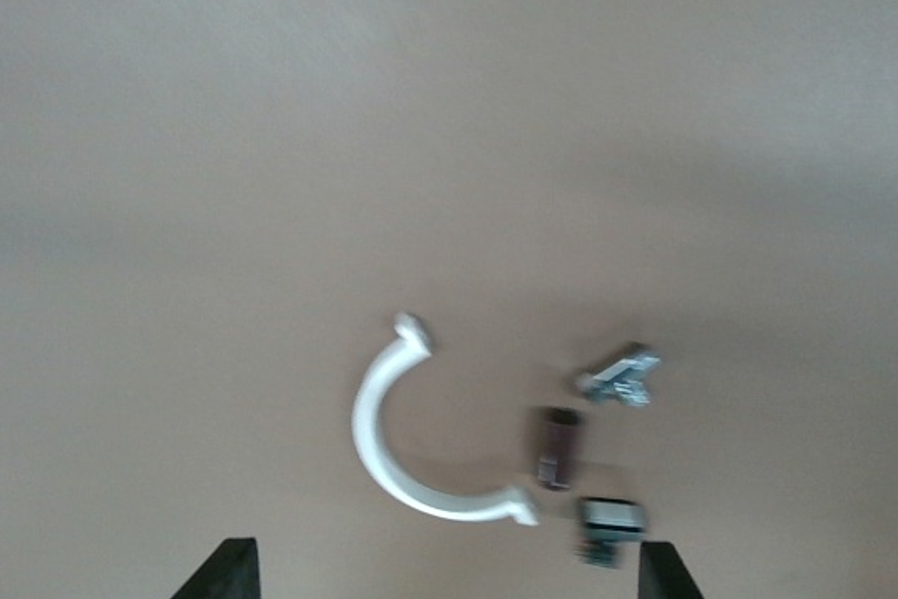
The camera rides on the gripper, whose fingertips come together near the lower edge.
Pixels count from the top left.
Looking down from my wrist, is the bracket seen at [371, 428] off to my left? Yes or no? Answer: yes
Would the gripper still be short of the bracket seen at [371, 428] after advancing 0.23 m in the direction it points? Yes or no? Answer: yes
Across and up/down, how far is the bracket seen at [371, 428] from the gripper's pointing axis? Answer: left 0.083 m, then down 0.043 m
